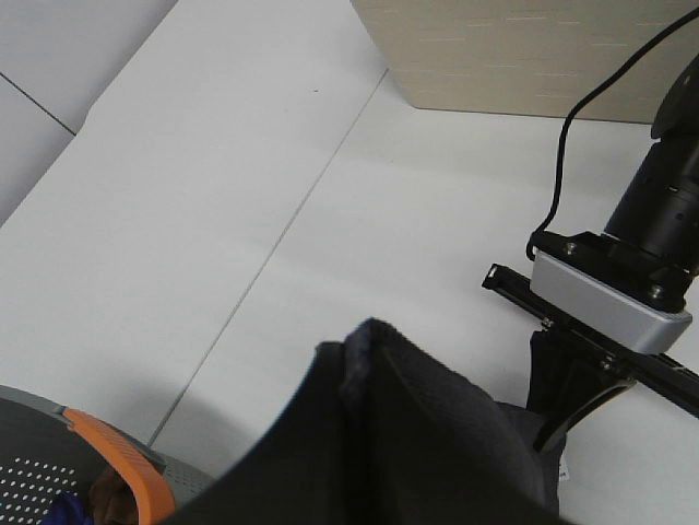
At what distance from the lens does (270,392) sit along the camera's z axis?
0.565 meters

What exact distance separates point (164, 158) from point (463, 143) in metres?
0.487

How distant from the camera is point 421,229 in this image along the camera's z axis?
58.8cm

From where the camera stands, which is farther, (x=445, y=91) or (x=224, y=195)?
(x=224, y=195)

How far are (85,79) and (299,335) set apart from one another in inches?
30.41

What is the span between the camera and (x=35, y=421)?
48.1 centimetres

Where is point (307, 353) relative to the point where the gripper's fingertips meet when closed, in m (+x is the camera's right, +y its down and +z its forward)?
(-0.042, 0.090, 0.449)

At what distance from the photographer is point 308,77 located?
2.657 feet

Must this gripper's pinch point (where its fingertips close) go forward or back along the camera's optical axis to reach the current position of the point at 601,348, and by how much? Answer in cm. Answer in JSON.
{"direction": "forward", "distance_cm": 20.7}

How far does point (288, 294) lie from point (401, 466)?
1.818 feet

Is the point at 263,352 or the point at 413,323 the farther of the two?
the point at 263,352

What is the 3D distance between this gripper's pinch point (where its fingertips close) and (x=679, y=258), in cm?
25.8

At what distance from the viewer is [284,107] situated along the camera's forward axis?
79.7cm

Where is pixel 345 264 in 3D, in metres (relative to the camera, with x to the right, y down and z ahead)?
(-0.002, 0.029, 0.607)

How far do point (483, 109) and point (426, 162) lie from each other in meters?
0.087

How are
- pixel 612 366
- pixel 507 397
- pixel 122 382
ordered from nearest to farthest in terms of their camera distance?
pixel 612 366, pixel 507 397, pixel 122 382

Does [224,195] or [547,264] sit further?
[224,195]

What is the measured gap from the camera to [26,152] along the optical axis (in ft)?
3.285

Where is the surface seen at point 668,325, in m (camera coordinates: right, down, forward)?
(0.171, 0.046, 0.289)

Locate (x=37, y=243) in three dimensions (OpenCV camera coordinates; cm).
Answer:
(-50.6, 0.8, 88.8)

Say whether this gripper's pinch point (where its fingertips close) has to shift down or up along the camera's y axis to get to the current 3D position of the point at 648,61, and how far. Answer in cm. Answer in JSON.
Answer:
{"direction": "up", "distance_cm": 18.2}

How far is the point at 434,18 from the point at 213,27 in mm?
615

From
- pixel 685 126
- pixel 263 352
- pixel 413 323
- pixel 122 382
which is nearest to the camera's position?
pixel 685 126

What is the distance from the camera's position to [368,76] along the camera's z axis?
29.67 inches

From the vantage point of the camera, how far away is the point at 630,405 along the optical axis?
1.388ft

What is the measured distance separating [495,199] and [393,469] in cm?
52.4

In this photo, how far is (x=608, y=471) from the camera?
0.407 metres
